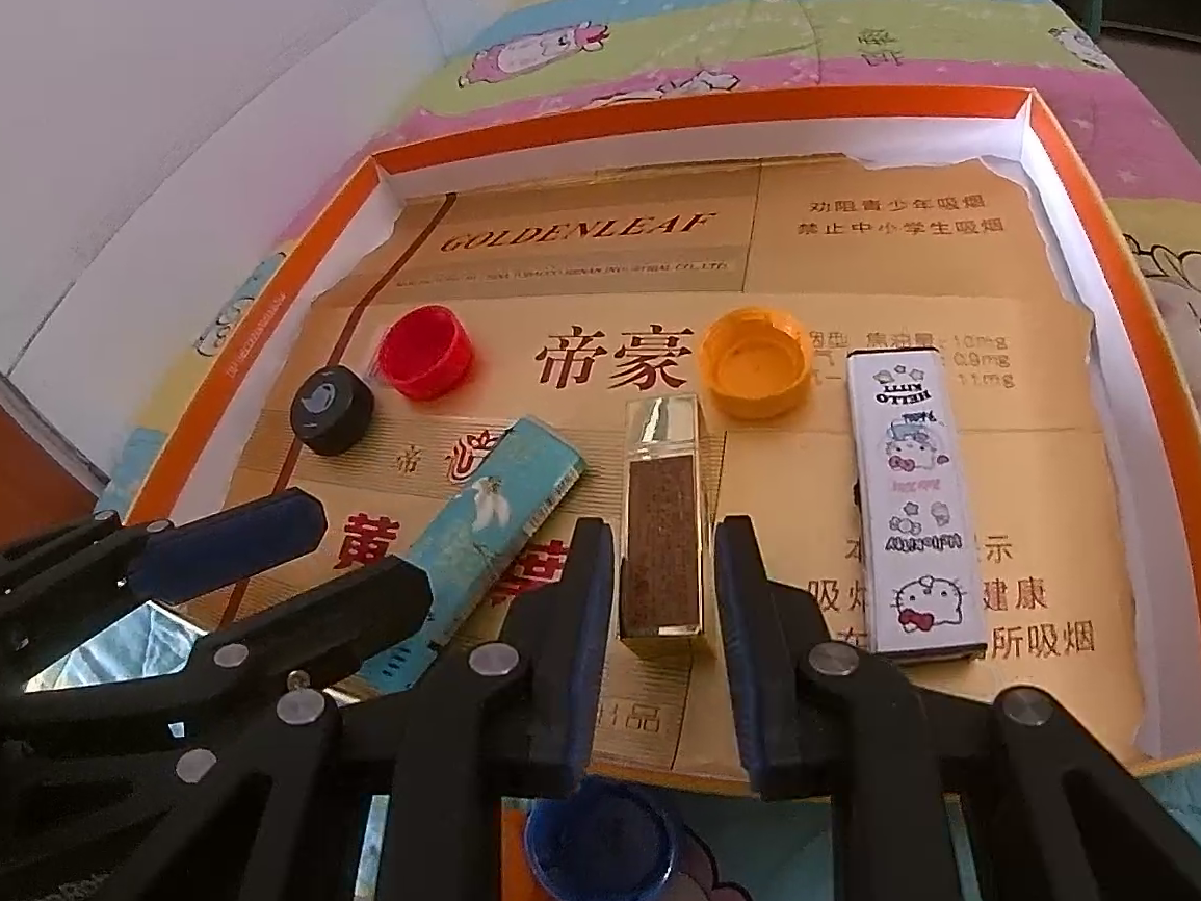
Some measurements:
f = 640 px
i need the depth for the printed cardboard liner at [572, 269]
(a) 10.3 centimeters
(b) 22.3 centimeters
(b) 22.3 centimeters
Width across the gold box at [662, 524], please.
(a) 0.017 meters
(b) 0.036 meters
(a) 0.017 meters
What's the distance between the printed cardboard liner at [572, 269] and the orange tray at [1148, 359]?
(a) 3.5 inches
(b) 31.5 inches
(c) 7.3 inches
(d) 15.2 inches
(c) 7.3 inches
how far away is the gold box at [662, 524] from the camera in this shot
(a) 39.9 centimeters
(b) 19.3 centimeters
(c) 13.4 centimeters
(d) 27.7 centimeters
(c) 13.4 centimeters
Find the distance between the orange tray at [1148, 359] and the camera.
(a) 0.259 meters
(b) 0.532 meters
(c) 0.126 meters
(c) 0.126 meters
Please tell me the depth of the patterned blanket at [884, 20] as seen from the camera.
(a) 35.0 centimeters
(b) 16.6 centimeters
(a) 35.0 centimeters
